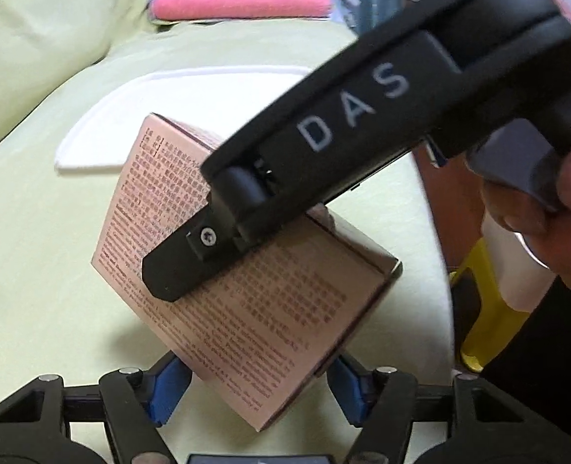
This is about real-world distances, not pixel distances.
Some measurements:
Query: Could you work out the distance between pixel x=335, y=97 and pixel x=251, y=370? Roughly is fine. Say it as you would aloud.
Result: nine centimetres
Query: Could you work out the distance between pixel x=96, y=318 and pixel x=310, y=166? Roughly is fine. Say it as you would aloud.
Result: nineteen centimetres
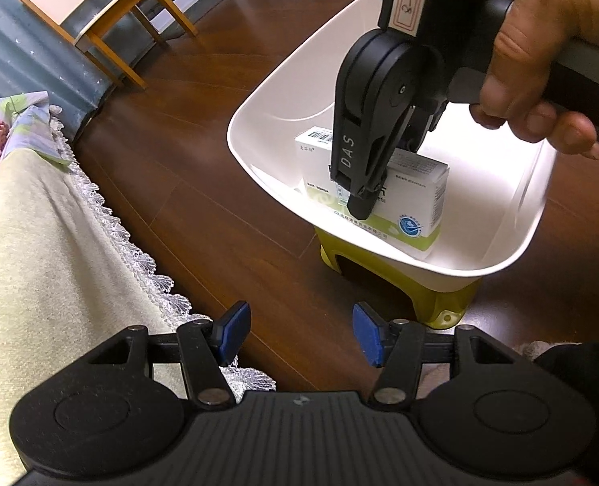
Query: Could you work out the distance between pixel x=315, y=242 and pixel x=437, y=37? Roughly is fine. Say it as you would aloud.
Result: thirty-nine centimetres
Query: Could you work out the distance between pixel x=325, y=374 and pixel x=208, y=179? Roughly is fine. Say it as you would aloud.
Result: forty-six centimetres
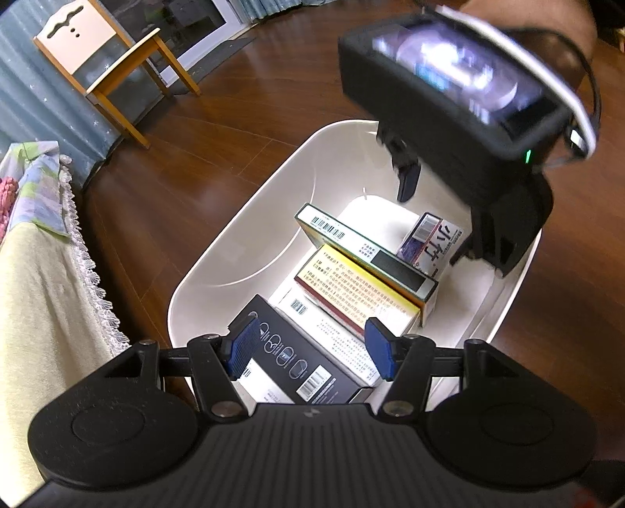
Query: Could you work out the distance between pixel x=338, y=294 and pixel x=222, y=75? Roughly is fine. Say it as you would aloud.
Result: one hundred thirty-one centimetres
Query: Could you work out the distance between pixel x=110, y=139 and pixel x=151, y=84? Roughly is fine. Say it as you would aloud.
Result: thirty-seven centimetres
